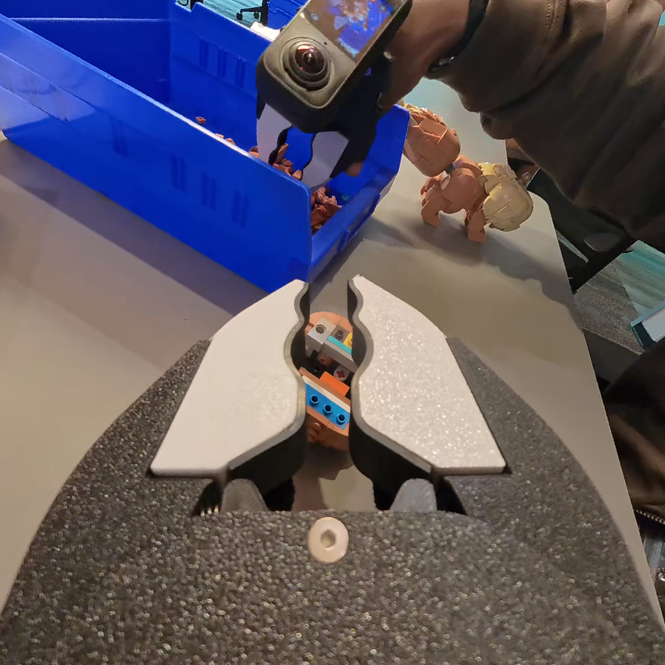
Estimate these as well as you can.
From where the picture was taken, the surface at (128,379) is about 19.0 cm away.
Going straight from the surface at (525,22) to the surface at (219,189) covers 24.6 cm.
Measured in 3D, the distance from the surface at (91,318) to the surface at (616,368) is 61.7 cm.
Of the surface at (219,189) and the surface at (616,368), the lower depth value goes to the surface at (219,189).
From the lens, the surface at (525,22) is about 22.7 cm away.
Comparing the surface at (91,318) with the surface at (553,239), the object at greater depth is the surface at (553,239).
